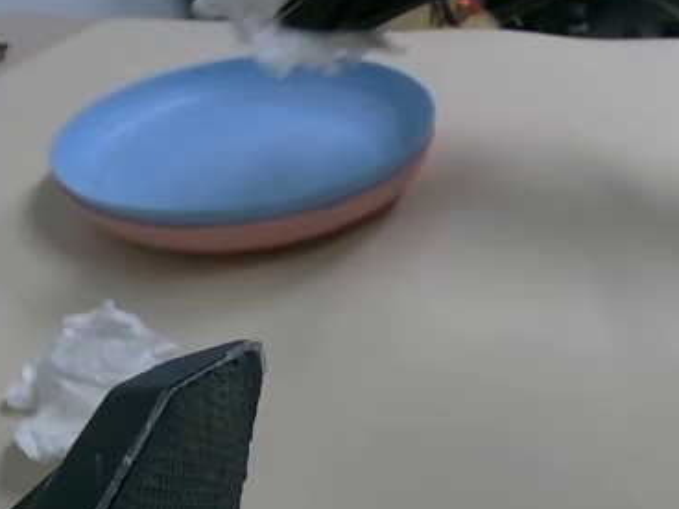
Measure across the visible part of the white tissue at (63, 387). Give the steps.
Physical size ≈ 5.3 cm
Endpoints: (15, 431), (139, 319)
Apparent size = √((139 − 15)² + (431 − 319)²) = 167 px
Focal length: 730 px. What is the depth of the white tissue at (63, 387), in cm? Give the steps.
Distance = focal length × physical size / apparent size = 730 × 5.3 / 167 = 23.2 cm
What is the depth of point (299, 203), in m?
0.299
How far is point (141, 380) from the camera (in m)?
0.078
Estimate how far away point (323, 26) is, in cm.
27.5
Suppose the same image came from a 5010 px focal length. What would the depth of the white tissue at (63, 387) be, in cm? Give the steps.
Distance = focal length × physical size / apparent size = 5010 × 5.3 / 167 = 159.0 cm
